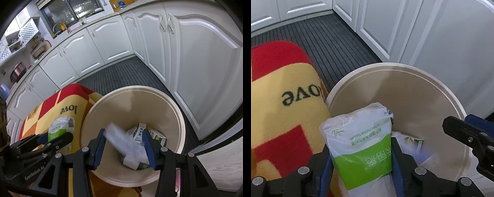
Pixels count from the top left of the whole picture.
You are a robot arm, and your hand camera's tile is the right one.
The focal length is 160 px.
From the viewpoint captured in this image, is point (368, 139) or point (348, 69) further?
point (348, 69)

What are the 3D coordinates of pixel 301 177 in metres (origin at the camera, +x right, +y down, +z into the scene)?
(-0.035, 0.040, 0.066)

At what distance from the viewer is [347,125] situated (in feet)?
0.327

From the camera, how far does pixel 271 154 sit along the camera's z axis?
0.369 ft

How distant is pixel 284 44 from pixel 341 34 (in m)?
0.953

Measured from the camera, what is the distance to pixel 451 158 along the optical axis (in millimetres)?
263

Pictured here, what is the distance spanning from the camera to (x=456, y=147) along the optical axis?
10.34 inches

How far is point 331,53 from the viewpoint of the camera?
941 mm

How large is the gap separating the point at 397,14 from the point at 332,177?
0.694 meters

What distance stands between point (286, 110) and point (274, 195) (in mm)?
98

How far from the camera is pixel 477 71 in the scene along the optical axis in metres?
0.417

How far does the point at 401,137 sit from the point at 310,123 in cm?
31.7

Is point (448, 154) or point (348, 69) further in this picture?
point (348, 69)

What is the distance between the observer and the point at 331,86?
79.4cm

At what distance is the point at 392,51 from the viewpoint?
2.517ft

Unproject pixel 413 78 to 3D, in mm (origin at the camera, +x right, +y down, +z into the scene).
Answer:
(85, -41, 314)
